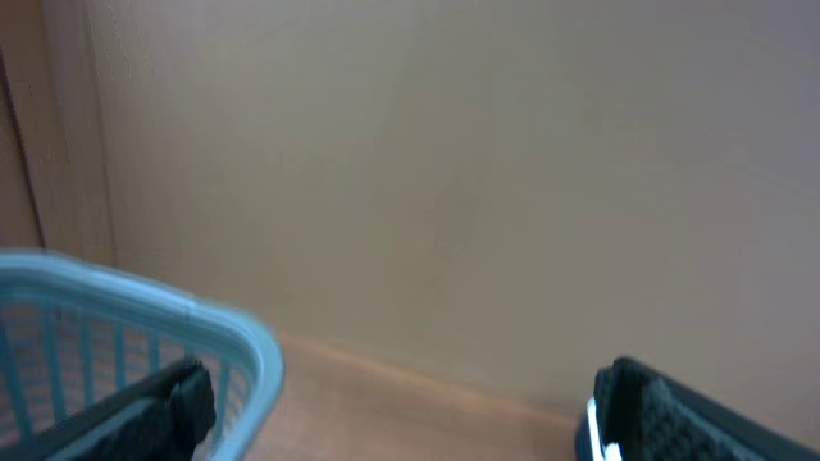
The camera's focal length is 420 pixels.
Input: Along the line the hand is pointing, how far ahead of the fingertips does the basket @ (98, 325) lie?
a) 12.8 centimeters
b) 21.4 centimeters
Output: b)
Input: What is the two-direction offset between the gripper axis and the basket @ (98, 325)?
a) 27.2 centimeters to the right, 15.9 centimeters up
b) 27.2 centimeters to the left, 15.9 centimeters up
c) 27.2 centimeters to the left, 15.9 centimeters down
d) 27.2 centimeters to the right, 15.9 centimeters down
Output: c)
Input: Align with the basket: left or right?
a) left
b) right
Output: a)
